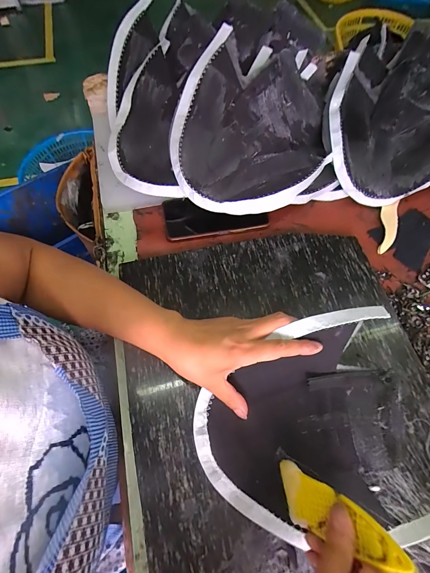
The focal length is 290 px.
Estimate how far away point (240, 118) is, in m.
0.363
